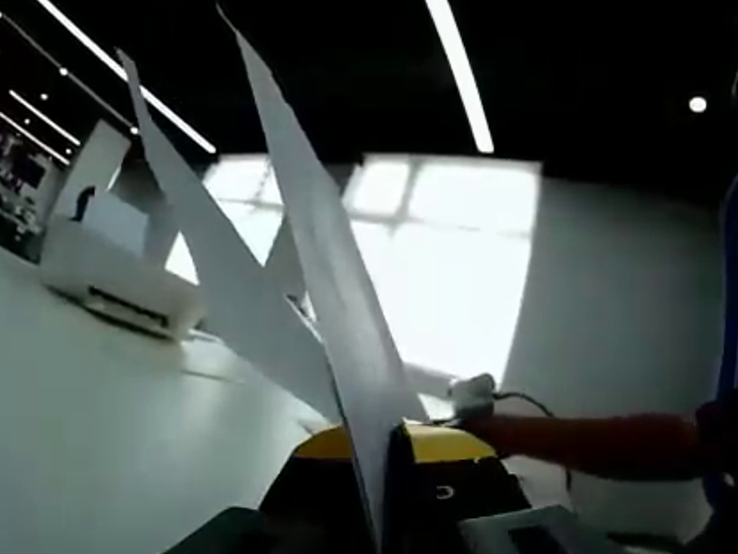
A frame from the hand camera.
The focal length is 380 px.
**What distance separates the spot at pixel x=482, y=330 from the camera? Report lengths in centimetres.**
240.2 cm

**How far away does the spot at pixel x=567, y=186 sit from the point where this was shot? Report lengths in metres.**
2.516 m

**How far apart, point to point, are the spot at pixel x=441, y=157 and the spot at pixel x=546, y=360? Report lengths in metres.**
1.917 m

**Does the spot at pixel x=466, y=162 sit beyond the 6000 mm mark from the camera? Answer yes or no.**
No

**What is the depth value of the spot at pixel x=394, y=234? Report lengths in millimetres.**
3019 mm

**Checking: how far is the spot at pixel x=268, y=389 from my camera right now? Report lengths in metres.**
0.698 m

